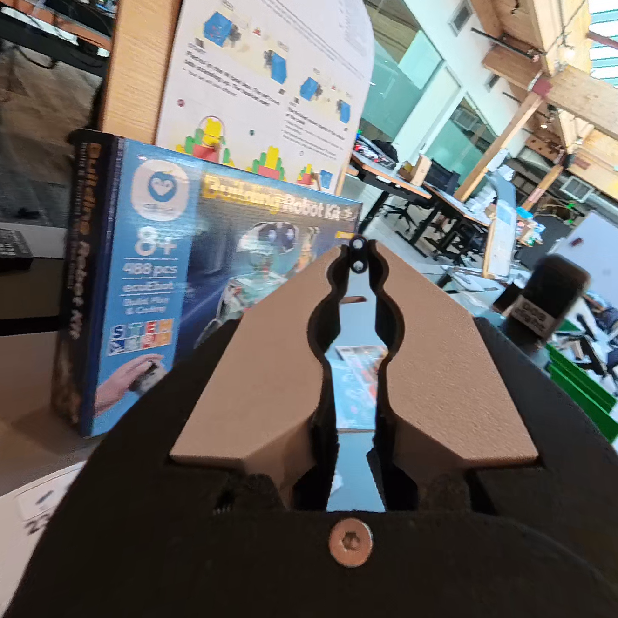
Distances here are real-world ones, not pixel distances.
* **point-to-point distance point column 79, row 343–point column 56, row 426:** 8.5 cm.
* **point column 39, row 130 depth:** 219.6 cm.
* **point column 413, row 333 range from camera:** 8.9 cm.
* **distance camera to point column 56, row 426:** 34.1 cm.
